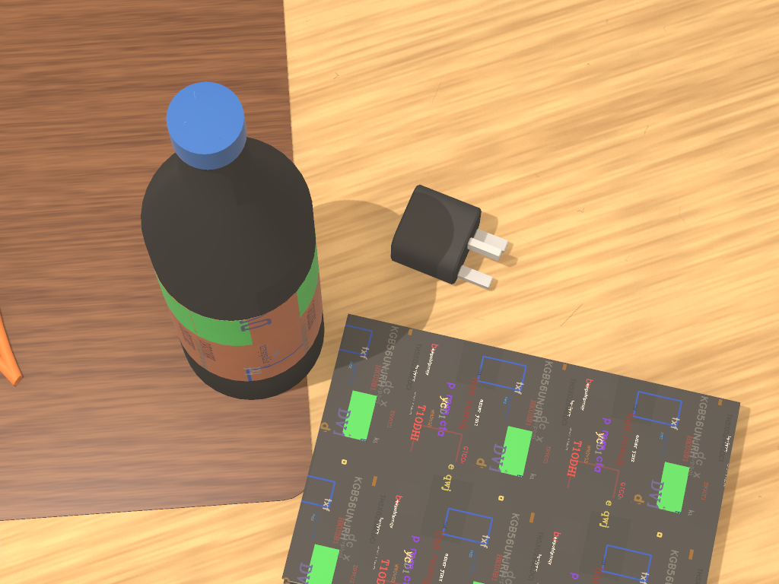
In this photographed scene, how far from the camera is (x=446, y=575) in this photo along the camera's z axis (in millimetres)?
1003

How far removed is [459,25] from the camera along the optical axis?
3.640ft

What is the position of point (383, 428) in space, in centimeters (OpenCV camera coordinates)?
(-0.3, 7.0, 102.5)

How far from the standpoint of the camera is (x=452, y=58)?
110.4 centimetres

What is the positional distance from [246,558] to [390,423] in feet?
0.333

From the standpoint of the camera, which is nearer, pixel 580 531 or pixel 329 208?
pixel 580 531

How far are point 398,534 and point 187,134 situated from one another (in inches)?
12.41

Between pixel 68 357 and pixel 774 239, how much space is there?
382 mm

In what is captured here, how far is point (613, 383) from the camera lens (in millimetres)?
1032

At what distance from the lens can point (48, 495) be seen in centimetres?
103.0

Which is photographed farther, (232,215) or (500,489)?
(500,489)

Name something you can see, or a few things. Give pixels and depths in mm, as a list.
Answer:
- charger (443,238): 1036 mm
- bottle (234,249): 844 mm

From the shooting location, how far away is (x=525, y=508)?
1.013 m

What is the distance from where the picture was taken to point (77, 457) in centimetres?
103.6

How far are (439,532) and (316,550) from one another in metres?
0.063

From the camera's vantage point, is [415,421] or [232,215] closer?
[232,215]

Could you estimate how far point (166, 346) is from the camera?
105.3cm

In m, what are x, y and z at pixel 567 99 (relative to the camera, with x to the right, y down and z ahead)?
(0.098, -0.106, 1.097)
